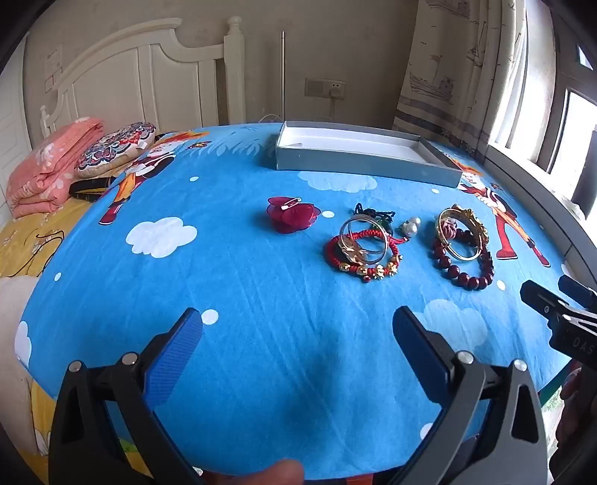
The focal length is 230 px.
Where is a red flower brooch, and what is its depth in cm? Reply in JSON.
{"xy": [293, 216], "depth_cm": 19.5}
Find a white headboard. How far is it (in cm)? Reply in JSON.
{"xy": [149, 82], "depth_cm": 69.2}
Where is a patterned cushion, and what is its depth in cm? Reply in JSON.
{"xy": [111, 149], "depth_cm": 53.1}
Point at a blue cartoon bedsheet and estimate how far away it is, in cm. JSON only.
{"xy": [243, 283], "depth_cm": 16.6}
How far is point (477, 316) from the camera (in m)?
0.141
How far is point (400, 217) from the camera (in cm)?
23.0
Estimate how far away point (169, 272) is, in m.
0.169
